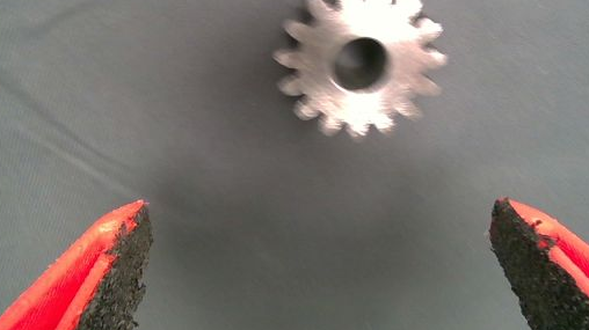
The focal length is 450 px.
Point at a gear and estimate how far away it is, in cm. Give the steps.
Pixel: (361, 60)
Endpoints: (275, 59), (445, 59)
Span in pixels = 445 − 275 = 170 px
Real span ≈ 4.2 cm
Distance = focal length × real span / span in pixels = 450 × 4.2 / 170 = 11.1 cm
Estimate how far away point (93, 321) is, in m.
0.069
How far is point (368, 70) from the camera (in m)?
0.117
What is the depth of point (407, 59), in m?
0.111
